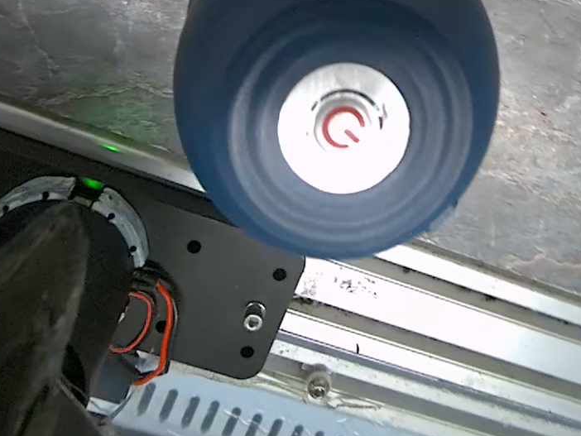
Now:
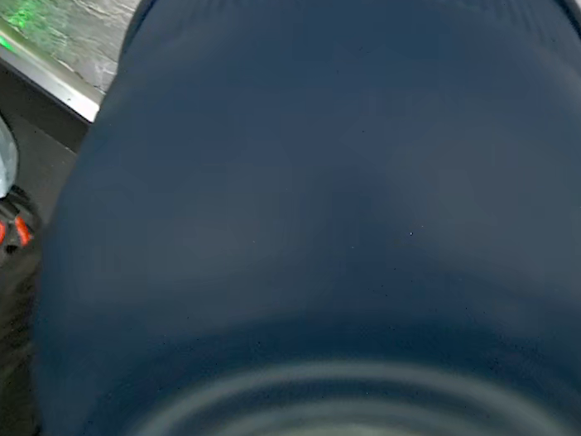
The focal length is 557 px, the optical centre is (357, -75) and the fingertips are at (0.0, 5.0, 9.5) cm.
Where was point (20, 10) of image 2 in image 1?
[118, 116]
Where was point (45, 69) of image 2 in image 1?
[147, 155]
